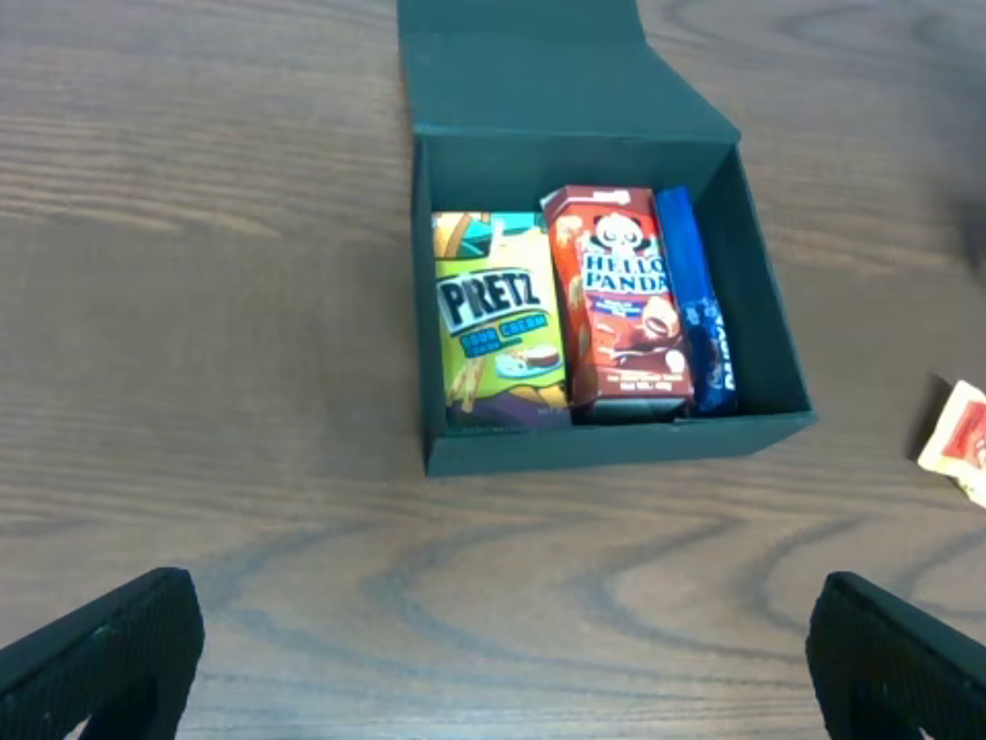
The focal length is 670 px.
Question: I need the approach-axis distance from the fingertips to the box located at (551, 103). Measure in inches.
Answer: 15.0 inches

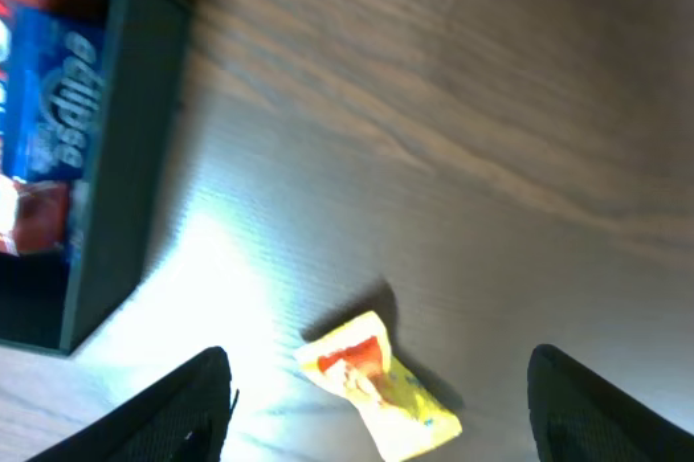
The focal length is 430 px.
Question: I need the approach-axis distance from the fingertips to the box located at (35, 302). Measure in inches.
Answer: 4.5 inches

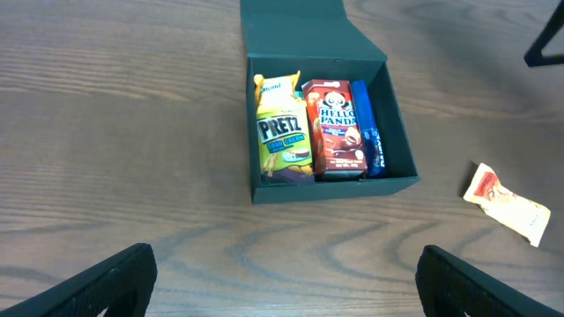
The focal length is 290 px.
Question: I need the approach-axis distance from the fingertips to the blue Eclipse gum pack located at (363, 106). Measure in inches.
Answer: 13.0 inches

